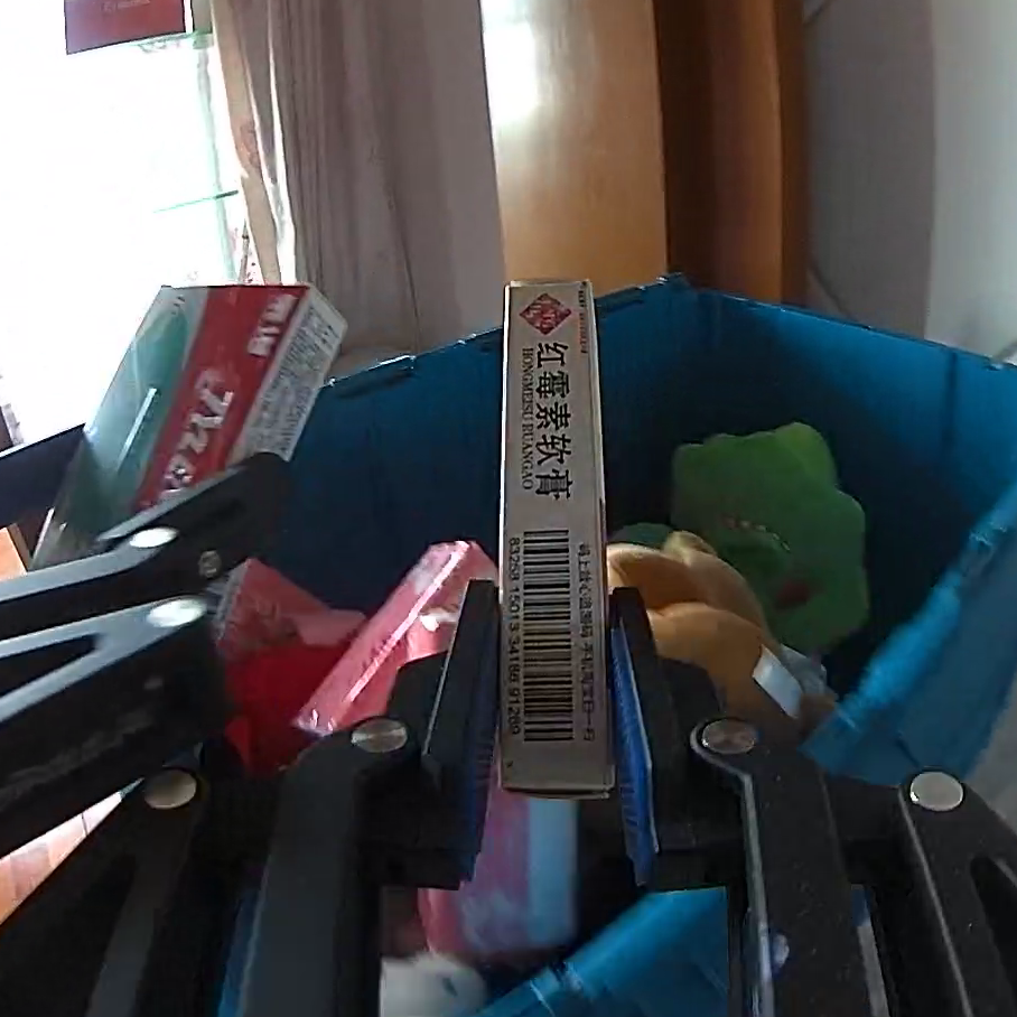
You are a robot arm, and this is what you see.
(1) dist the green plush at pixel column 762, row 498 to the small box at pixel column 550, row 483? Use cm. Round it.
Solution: Roughly 44 cm.
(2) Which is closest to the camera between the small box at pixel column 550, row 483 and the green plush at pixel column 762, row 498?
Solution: The small box.
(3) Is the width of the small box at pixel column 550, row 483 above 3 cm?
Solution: No.
